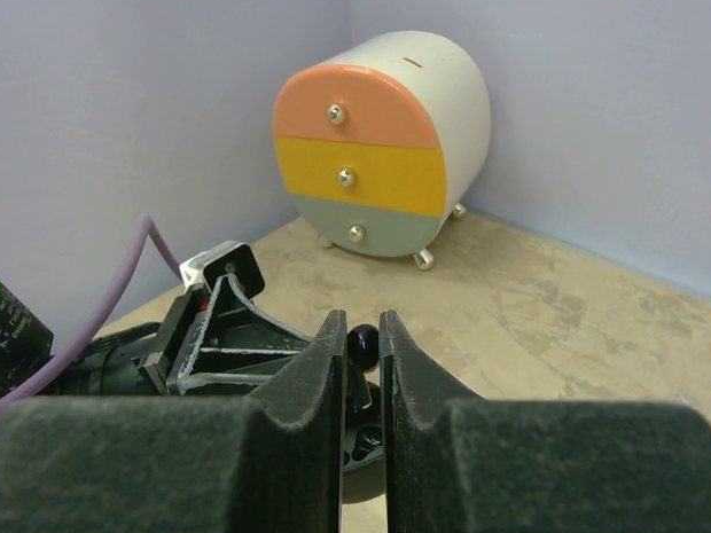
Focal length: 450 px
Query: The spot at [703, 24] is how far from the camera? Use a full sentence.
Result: Measured from the camera, the spot at [703, 24] is 38 centimetres away.
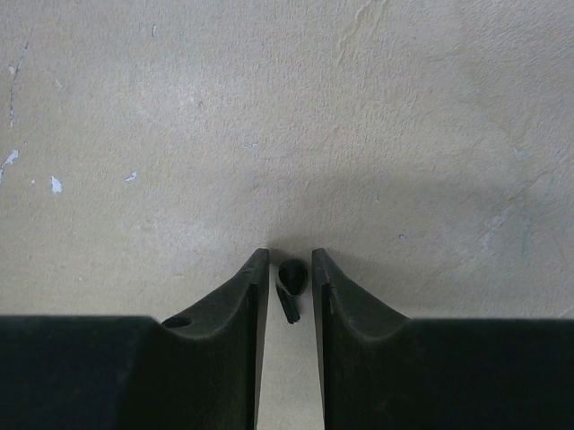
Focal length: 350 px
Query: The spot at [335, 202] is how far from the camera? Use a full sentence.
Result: Measured from the camera, the spot at [335, 202] is 14 centimetres away.
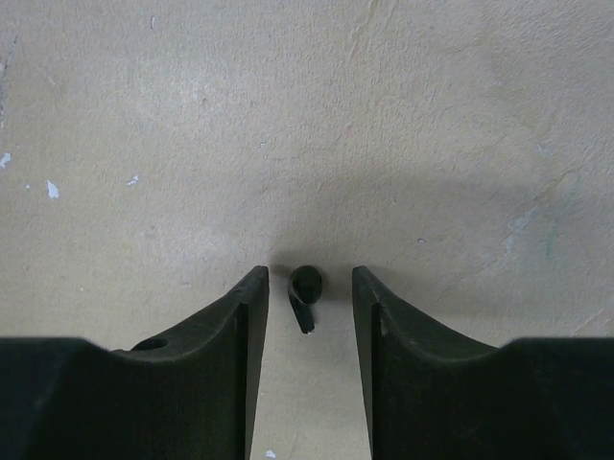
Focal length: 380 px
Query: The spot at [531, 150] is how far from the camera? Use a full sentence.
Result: Measured from the camera, the spot at [531, 150] is 13 centimetres away.
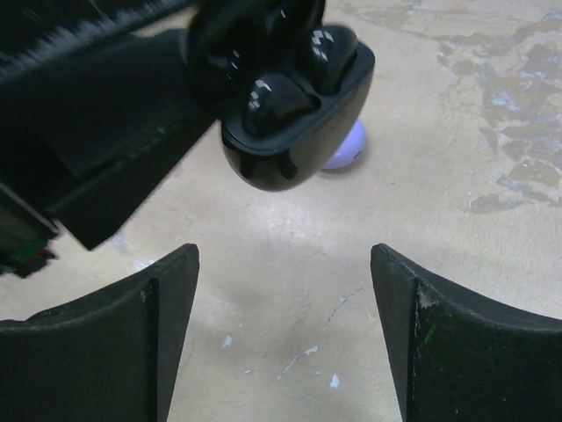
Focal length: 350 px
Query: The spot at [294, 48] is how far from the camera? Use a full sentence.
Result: Measured from the camera, the spot at [294, 48] is 9 centimetres away.
